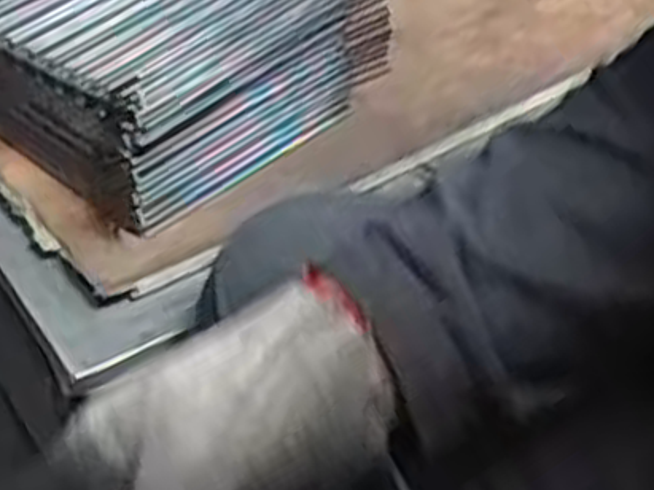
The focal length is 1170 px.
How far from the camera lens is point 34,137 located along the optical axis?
726 mm

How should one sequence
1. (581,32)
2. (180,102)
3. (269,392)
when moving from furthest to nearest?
(581,32) → (180,102) → (269,392)

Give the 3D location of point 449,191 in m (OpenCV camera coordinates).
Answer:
(0.048, -0.021, 0.469)

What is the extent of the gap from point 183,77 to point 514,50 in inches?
10.64

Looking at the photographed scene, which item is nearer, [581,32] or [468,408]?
[468,408]

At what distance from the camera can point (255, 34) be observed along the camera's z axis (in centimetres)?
73.9

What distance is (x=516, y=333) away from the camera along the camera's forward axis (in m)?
0.455

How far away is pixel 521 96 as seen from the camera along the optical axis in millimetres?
814

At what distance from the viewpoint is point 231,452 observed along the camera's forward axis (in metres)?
0.409

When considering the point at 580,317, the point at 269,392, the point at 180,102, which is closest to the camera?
the point at 269,392

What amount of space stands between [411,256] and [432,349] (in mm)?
35

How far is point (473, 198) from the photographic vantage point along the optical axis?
461 millimetres

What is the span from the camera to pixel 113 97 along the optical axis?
694 millimetres

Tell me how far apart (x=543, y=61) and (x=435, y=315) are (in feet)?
1.491

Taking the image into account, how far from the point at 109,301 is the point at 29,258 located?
0.071 m

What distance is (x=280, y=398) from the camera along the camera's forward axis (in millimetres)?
417

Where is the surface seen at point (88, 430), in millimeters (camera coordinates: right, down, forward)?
(-88, 69, 431)

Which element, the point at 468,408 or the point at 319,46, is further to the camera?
the point at 319,46

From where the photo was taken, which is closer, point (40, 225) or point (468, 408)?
point (468, 408)

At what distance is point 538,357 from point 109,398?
0.167m

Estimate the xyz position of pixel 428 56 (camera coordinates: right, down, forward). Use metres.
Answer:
(0.072, -0.135, 0.843)

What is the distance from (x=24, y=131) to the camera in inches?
28.64

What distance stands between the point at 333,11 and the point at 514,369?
349mm
